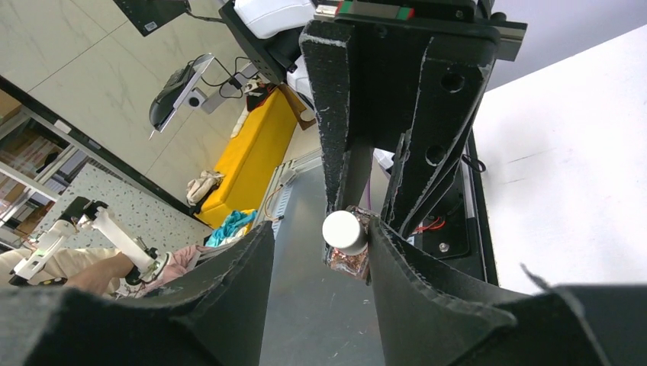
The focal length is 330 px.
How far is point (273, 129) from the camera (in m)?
2.956
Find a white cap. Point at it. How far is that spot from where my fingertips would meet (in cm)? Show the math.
Where the fingertips would meet: at (321, 225), depth ≈ 14.9 cm
White cap: at (342, 229), depth ≈ 13.4 cm
Ahead = object depth - fingertip depth = 13.4 - 14.9 = -1.5 cm
Right of the fingertips ≈ 0.9 cm
Down from the fingertips ≈ 0.0 cm
Straight-line distance = √(ahead² + right² + down²) = √((-1.5)² + 0.9² + 0.0²) = 1.7 cm
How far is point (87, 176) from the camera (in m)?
2.112
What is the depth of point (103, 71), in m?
2.251
